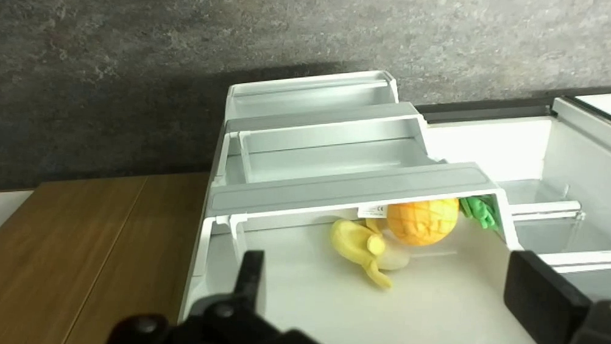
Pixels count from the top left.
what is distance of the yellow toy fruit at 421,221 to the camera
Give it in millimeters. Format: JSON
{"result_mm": 601}

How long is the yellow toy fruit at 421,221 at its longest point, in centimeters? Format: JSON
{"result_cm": 9.2}

